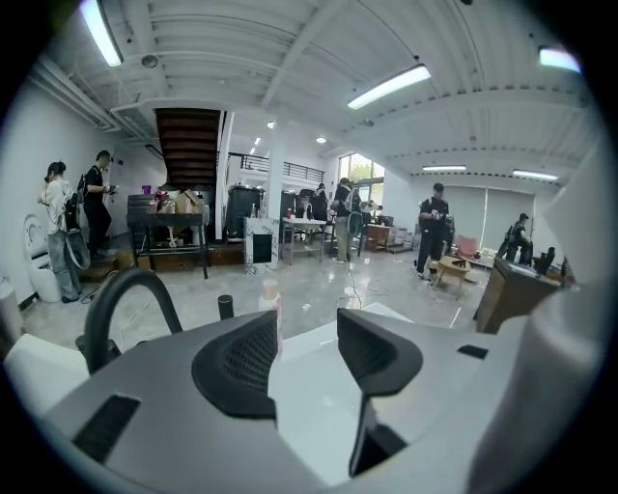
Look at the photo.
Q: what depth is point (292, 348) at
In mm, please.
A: 350 mm
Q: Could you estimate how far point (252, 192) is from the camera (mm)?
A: 2371 mm
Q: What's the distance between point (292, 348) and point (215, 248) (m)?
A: 2.26 m
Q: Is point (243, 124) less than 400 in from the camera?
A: yes
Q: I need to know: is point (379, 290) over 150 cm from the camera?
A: yes
